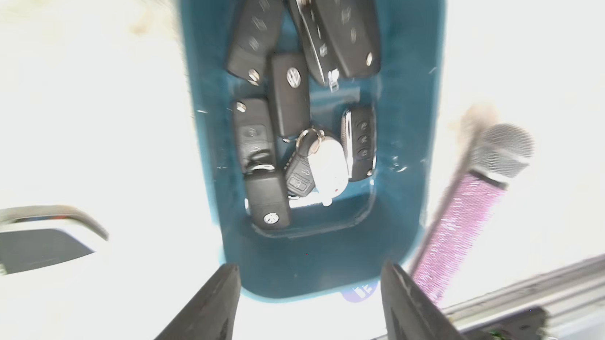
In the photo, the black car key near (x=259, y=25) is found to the left of the gripper.
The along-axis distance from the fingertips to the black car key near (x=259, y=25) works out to 13.1 centimeters.
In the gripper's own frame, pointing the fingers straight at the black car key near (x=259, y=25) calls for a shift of 3.8 centimeters to the left and 7.4 centimeters up.
